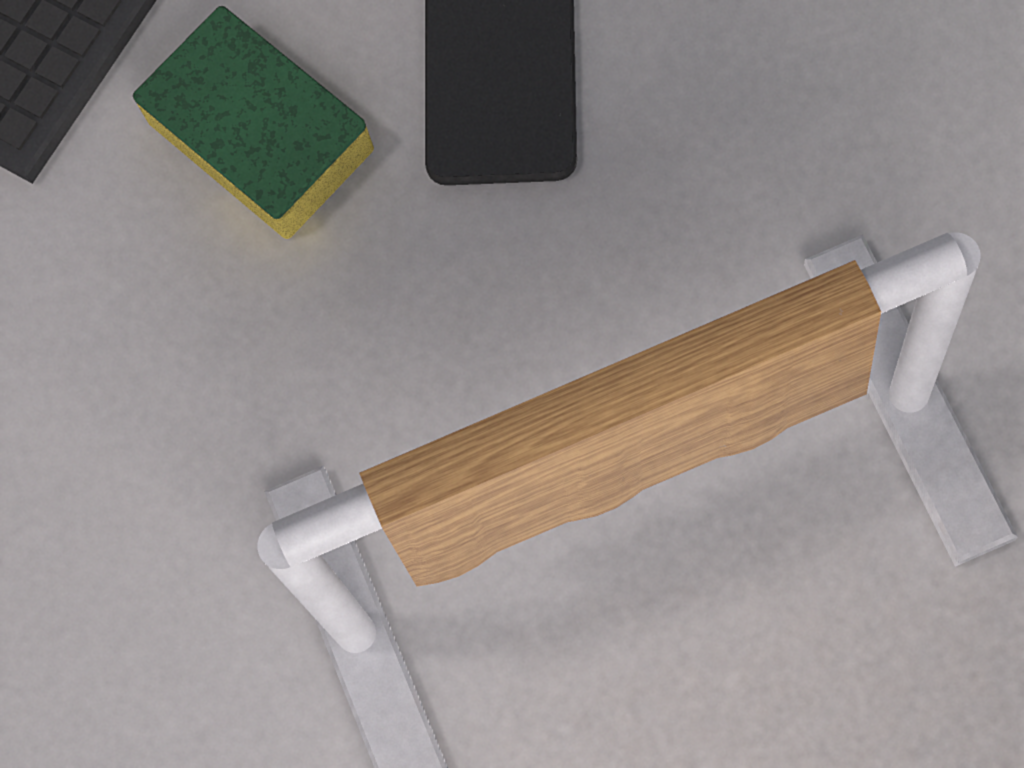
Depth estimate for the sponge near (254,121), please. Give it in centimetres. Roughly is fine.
103 cm.
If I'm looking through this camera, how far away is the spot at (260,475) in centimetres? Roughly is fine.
101 cm.
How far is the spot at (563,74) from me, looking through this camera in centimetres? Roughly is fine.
105 cm.
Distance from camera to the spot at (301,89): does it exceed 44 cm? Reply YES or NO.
YES.
